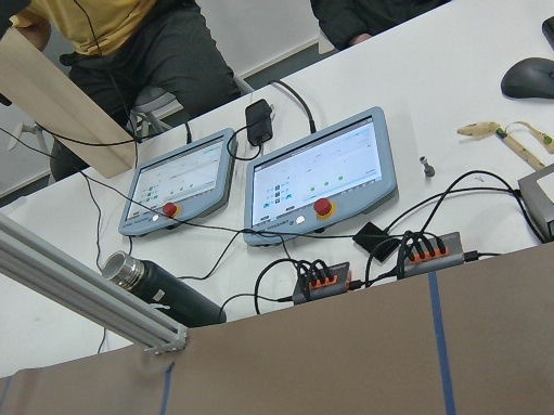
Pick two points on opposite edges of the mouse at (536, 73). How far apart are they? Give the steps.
Actual size ~ 6.4 cm
Edges: (536, 57), (536, 96)
Size in pixels = 96 - 57 = 39 px
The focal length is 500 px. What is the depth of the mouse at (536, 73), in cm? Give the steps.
Depth = focal length * actual size / size in pixels = 500 * 6.4 / 39 = 82.1 cm
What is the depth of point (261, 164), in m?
1.00
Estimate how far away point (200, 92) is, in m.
1.31
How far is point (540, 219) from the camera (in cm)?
63.1
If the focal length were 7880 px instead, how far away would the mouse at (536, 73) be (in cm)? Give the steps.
Depth = focal length * actual size / size in pixels = 7880 * 6.4 / 39 = 1293.1 cm
